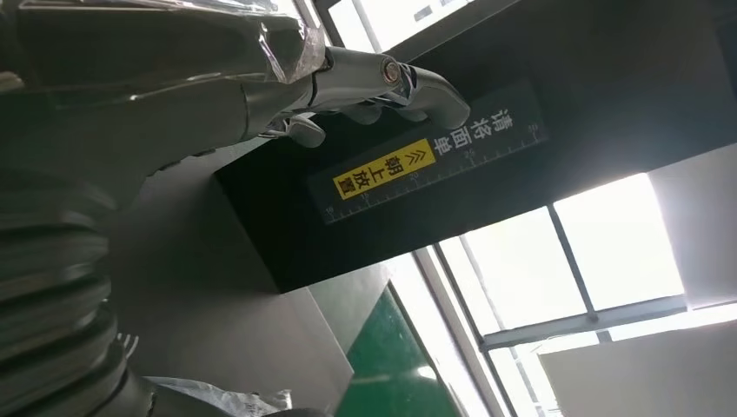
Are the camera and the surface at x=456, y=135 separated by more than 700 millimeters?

No

